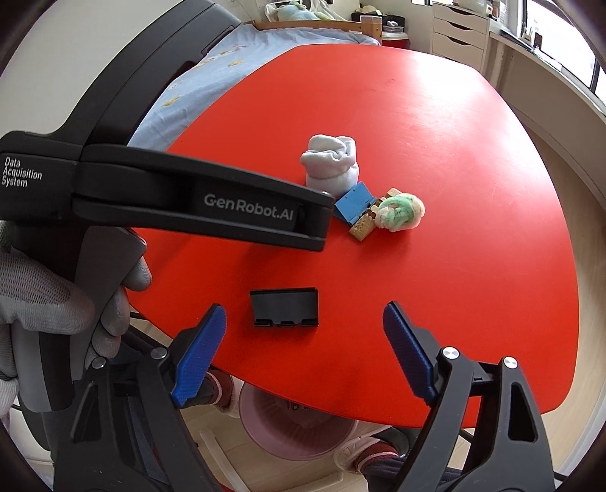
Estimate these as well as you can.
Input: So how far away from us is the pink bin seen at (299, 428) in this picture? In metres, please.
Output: 0.416 m, roughly.
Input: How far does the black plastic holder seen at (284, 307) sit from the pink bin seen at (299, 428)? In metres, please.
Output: Somewhere around 0.475 m.
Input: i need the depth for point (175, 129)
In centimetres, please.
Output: 49.9 cm from the camera.
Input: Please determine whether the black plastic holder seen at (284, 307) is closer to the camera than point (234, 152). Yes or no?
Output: yes
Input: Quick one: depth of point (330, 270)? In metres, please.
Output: Point (330, 270) sits about 0.155 m away.
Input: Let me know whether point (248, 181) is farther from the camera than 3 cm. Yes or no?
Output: yes
